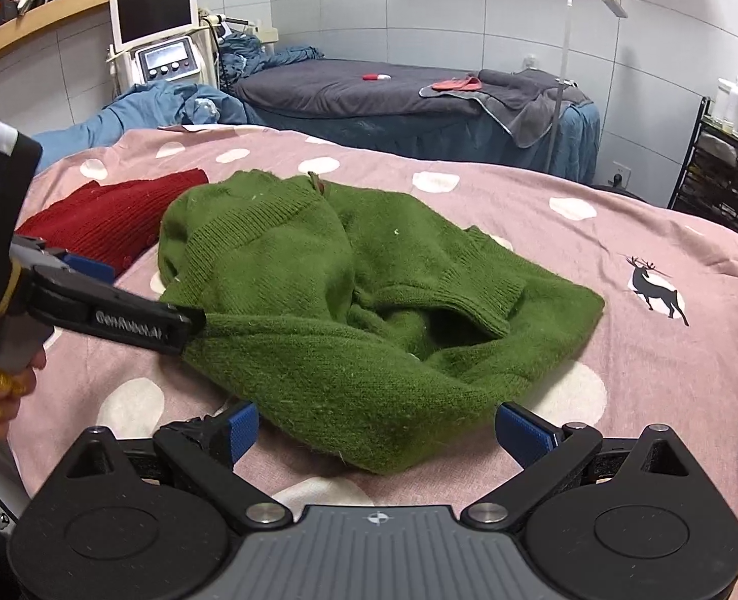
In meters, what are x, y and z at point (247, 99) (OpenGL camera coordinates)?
(-0.534, 0.874, -1.433)

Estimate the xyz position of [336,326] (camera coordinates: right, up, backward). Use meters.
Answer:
(-0.018, -0.014, -0.208)

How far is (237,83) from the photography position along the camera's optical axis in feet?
4.814

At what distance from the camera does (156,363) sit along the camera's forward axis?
28.2cm

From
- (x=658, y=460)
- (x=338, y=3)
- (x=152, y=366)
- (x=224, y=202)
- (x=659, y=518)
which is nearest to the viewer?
(x=659, y=518)

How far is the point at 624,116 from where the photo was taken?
1051mm

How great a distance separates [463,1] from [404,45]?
0.412m

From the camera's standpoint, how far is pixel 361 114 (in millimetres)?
1091

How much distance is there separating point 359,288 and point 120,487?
0.251 m

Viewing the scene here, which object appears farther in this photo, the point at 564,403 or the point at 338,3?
the point at 338,3

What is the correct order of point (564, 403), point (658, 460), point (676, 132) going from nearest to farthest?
1. point (658, 460)
2. point (564, 403)
3. point (676, 132)

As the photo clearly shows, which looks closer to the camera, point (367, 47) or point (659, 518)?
point (659, 518)

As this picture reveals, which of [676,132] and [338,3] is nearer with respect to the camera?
[676,132]

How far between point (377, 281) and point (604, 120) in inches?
54.70

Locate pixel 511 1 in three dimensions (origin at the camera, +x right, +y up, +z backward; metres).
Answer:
(0.562, 1.216, -1.098)

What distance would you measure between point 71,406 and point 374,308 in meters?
0.275

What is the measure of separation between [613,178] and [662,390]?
1.346 metres

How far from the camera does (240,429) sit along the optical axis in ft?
0.361

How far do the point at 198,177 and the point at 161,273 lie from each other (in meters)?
0.198

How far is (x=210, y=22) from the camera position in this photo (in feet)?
3.413

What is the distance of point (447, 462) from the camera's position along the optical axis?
210 millimetres

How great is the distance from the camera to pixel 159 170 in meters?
0.636

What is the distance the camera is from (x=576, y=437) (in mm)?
80
